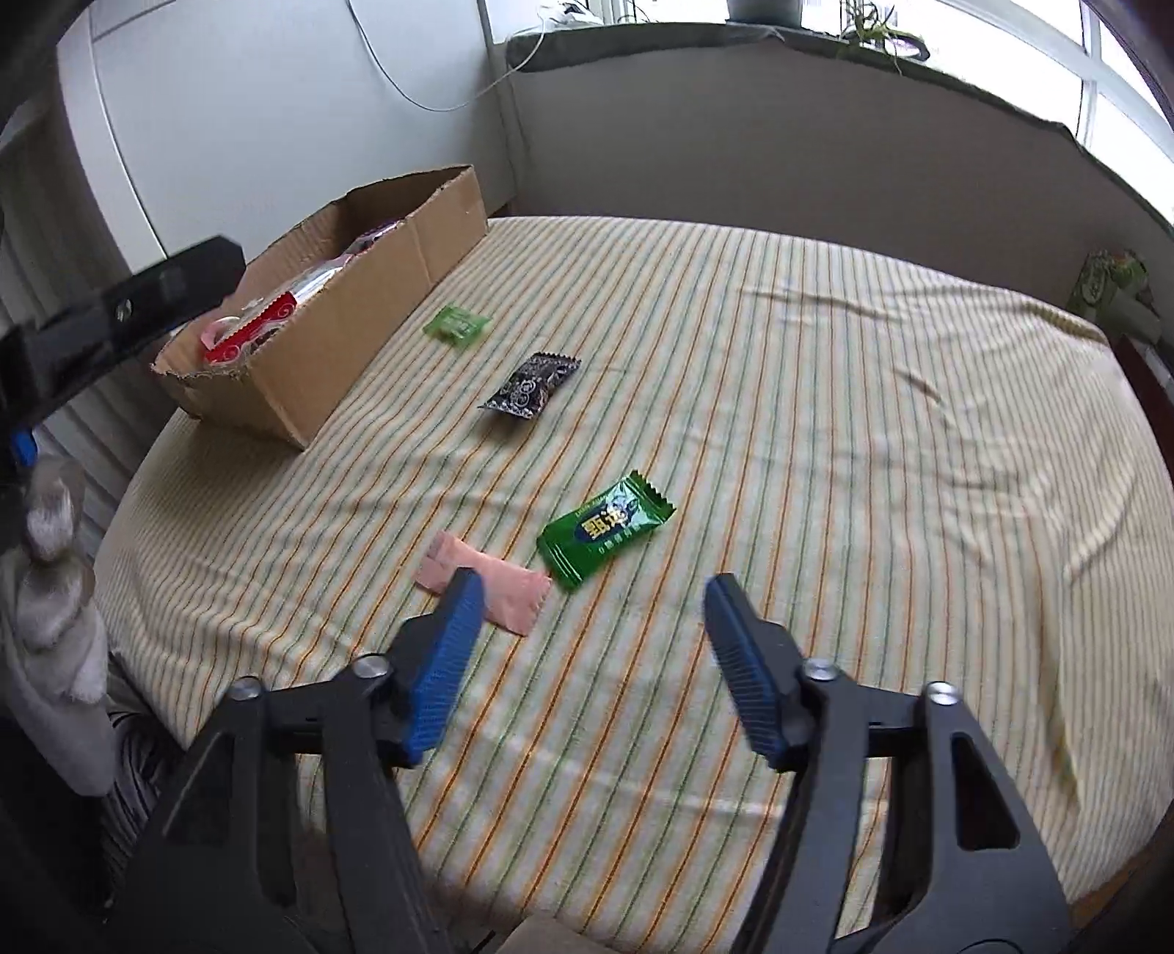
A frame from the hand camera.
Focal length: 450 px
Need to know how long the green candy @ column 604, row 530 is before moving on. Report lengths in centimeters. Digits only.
4.9
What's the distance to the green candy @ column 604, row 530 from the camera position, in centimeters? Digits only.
15.8
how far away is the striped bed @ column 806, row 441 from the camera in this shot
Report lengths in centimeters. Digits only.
17.9
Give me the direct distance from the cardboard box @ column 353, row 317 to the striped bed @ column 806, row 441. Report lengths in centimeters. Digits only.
24.2
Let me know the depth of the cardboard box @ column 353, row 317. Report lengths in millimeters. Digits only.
222
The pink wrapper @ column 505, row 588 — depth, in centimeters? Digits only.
15.2
